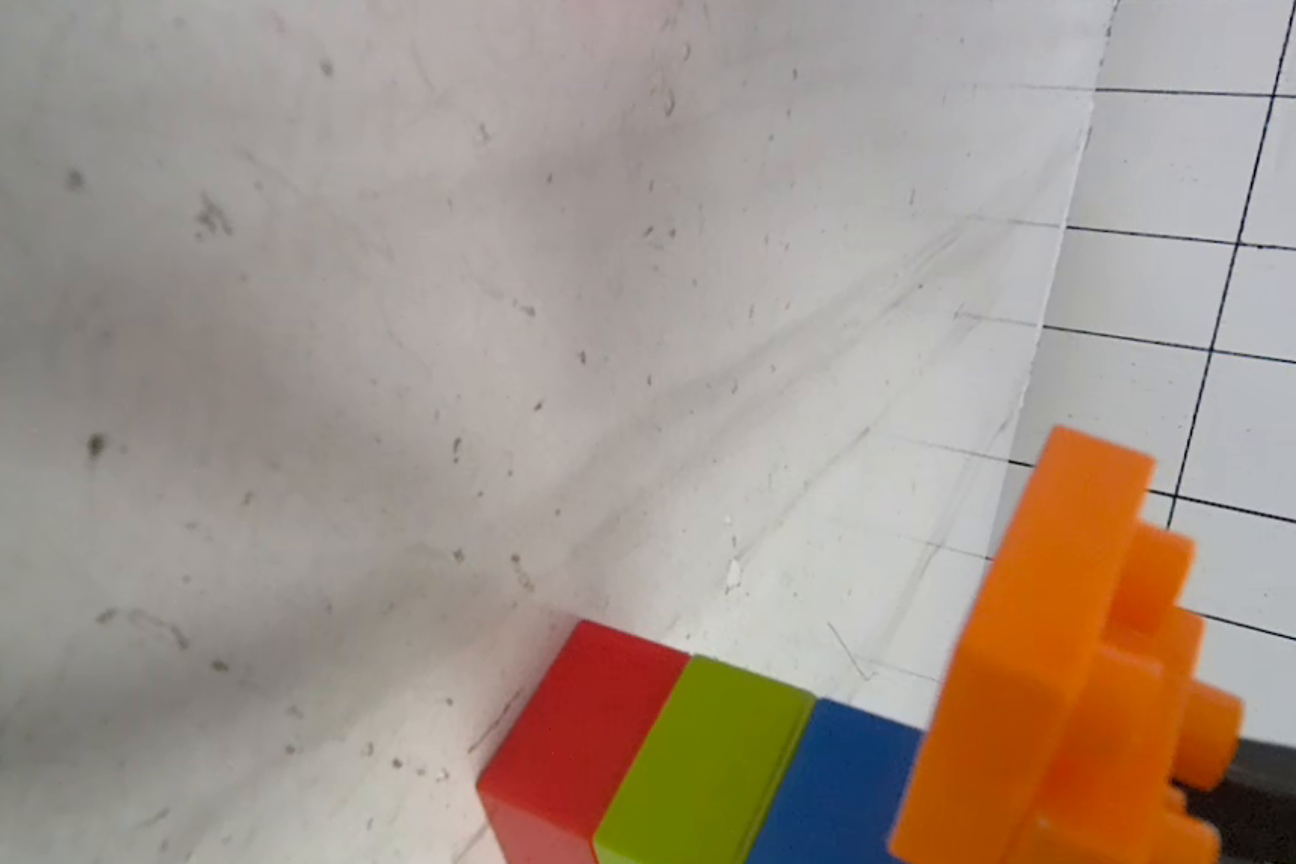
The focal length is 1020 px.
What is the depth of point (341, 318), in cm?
9.9
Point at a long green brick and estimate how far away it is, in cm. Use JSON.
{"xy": [670, 839], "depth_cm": 13.2}
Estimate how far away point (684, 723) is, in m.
0.143
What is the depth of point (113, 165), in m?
0.075
